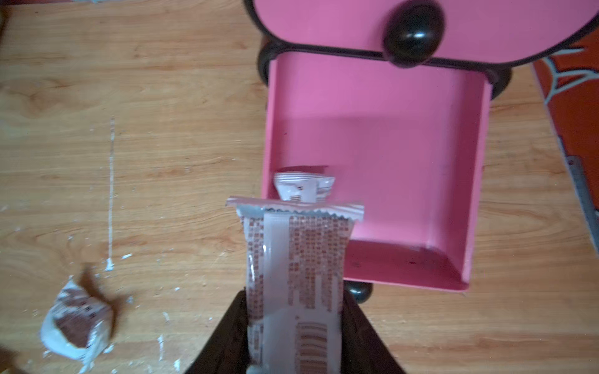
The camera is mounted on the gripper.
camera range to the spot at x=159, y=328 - 21.9 centimeters
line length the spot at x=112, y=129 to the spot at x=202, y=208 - 16.1 centimeters
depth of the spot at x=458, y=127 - 18.4 centimeters
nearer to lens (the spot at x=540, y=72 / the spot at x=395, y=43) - the spot at x=395, y=43
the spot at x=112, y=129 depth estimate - 27.4 centimeters
